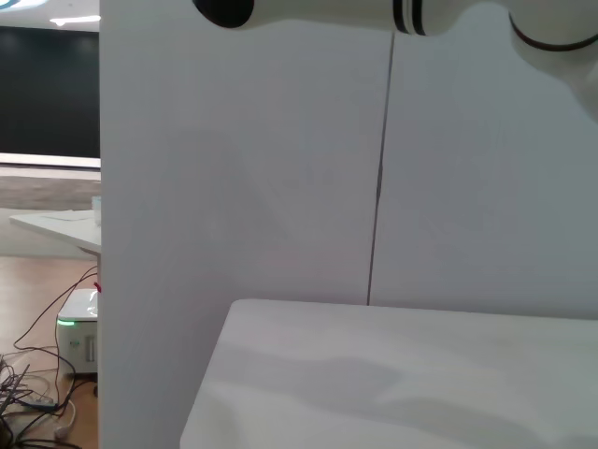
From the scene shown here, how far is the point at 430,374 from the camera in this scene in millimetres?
619

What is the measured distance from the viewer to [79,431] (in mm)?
1815

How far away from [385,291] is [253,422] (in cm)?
39.8

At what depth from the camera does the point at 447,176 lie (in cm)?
80.8

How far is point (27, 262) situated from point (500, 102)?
3.280m

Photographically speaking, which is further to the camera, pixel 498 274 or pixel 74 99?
pixel 74 99

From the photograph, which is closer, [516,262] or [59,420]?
[516,262]

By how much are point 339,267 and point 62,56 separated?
4.039 metres

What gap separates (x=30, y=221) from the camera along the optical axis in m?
1.389

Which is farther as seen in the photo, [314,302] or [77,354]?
[77,354]

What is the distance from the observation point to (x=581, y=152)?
0.802 m

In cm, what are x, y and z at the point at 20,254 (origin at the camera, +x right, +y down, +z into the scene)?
(-178.7, 17.9, 358.0)

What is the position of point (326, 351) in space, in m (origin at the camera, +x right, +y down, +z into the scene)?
(0.024, 0.144, 0.651)

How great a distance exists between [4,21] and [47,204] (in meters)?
1.362

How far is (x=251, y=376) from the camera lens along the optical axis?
57.1cm

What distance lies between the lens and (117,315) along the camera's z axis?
0.859 m

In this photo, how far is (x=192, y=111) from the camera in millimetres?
792
